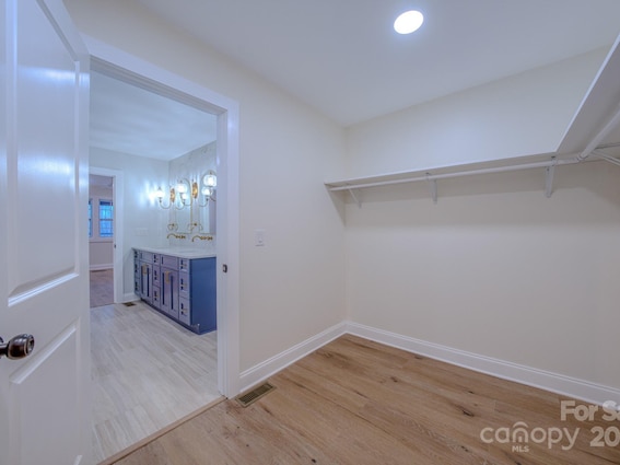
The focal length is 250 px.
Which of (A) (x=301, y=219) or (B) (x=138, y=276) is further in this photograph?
(B) (x=138, y=276)

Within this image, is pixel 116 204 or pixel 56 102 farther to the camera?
pixel 116 204

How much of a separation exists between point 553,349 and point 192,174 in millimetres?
4870

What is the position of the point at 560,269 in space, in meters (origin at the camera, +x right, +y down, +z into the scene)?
(1.84, 0.27, 1.76)

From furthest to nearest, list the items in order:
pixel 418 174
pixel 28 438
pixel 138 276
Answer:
pixel 138 276 > pixel 418 174 > pixel 28 438

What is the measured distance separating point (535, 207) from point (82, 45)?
2871 mm

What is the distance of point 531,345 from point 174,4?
328 cm

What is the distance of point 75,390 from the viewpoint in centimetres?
112

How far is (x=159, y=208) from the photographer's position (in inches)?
193

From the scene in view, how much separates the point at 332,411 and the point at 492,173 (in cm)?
216

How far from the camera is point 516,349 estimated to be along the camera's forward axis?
1909 mm

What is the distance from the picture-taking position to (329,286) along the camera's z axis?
2746mm

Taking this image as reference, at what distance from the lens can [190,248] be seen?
414cm

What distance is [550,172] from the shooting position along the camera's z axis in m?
1.67

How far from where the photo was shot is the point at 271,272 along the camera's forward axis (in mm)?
2159

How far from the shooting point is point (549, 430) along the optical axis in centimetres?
144

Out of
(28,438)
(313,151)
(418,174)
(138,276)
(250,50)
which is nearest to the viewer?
(28,438)

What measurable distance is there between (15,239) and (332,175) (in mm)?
2402

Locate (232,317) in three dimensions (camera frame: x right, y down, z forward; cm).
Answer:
(-55, 61, 185)

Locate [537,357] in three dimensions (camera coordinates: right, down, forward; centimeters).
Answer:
(173, 94, 183)

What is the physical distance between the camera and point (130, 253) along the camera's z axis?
4.49 metres

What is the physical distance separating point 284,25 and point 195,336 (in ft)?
9.99

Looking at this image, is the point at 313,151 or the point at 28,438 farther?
the point at 313,151
